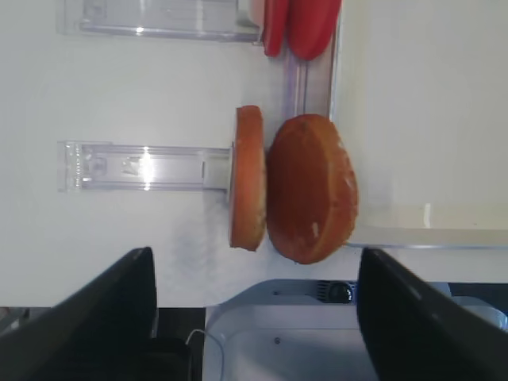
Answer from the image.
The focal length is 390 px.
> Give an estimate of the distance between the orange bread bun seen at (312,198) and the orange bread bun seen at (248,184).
Approx. 4.4cm
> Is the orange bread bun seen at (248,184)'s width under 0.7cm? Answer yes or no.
No
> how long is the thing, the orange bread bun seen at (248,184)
Approx. 8.5cm
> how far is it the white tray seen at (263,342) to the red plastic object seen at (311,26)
Approx. 44.5cm
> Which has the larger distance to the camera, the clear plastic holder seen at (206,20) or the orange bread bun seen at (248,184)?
The clear plastic holder
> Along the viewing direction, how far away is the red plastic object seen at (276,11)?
Approx. 23.0cm
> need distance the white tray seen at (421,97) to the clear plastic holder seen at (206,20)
Approx. 17.8cm
